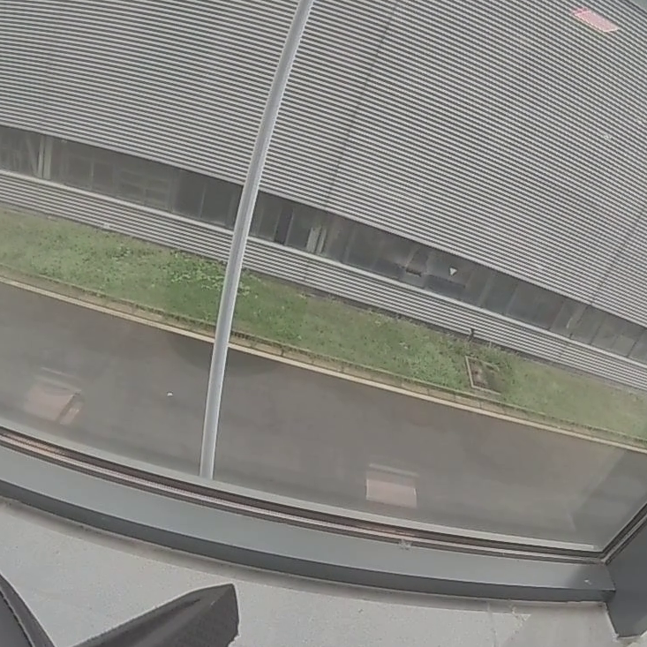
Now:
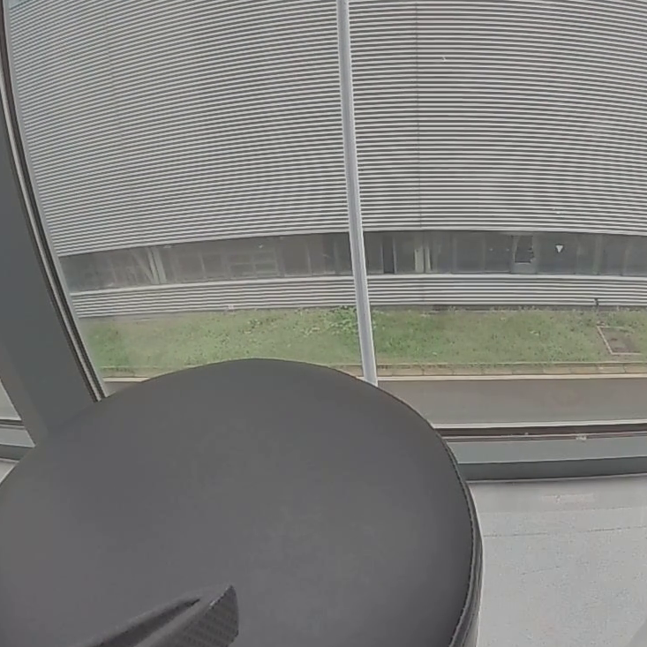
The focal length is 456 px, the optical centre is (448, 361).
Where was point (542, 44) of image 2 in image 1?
[505, 69]
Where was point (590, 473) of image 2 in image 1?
[405, 589]
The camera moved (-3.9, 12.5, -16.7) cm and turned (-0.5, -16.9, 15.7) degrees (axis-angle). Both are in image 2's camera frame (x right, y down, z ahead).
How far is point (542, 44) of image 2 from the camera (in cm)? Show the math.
Match in image 1: (505, 69)
Lens distortion: too large to triangulate
Depth ≈ 52.9 cm
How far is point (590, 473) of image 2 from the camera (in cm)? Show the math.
Match in image 1: (405, 589)
Lens distortion: too large to triangulate
Depth ≈ 82.9 cm
